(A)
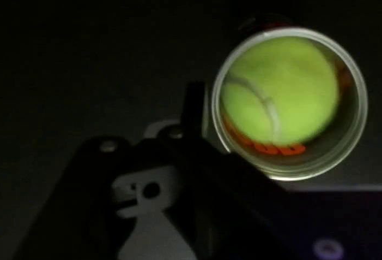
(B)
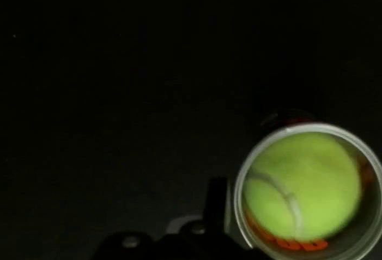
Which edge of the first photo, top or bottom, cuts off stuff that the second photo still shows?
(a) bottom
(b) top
b
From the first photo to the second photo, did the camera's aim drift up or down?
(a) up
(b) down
a
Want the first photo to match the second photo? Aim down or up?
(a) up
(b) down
a
